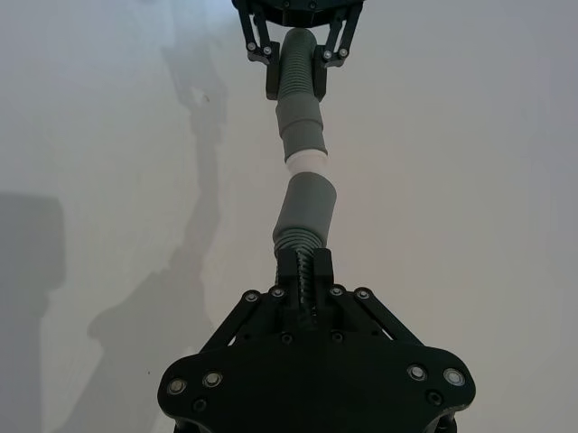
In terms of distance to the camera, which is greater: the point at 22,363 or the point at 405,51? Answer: The point at 405,51, by depth.
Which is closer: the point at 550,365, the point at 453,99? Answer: The closer one is the point at 550,365.
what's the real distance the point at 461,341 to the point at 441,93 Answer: My estimate is 342 mm.
